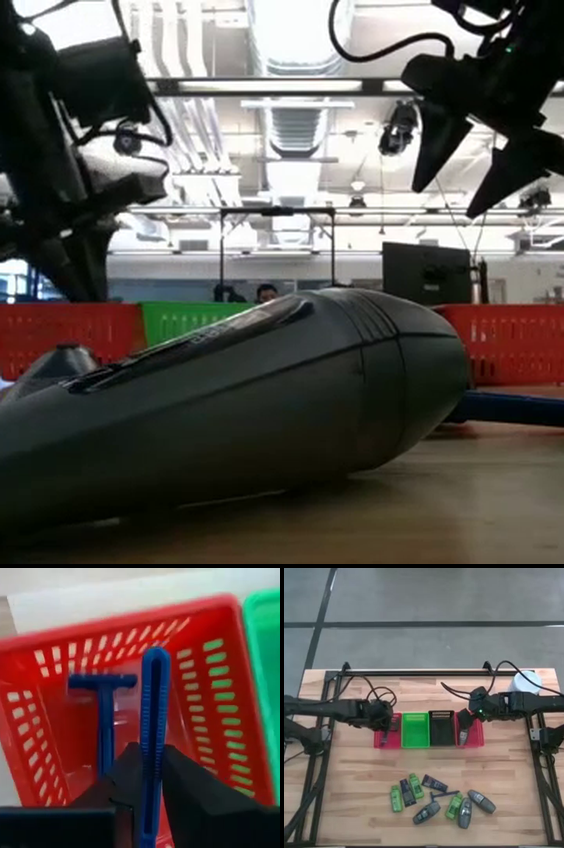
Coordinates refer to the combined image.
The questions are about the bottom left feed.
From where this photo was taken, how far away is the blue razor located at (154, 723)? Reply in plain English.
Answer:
About 0.101 m from the camera.
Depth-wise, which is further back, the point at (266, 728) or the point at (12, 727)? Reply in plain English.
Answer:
The point at (266, 728), I'd say.
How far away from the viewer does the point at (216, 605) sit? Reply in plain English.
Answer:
That's 0.118 m.
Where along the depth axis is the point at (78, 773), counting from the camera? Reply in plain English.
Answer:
Maybe 0.158 m.
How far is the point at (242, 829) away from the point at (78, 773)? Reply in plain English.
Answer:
I'd say 0.129 m.
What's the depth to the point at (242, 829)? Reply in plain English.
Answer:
It's about 0.044 m away.
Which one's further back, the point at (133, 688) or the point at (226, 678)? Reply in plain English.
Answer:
The point at (133, 688) sits farther back.
